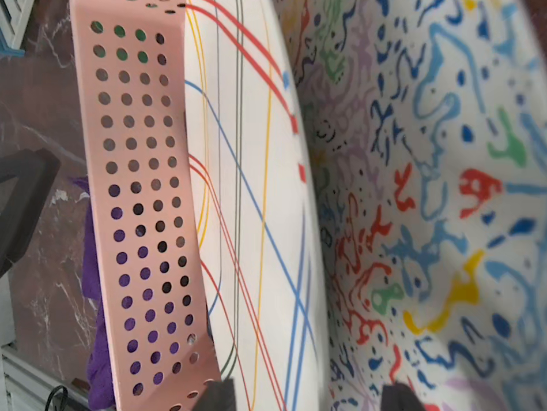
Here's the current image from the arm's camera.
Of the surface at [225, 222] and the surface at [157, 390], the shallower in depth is the surface at [225, 222].
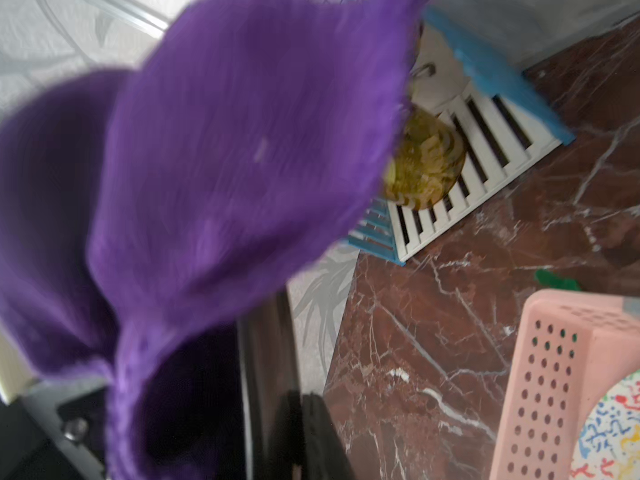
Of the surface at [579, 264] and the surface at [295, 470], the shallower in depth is the surface at [295, 470].
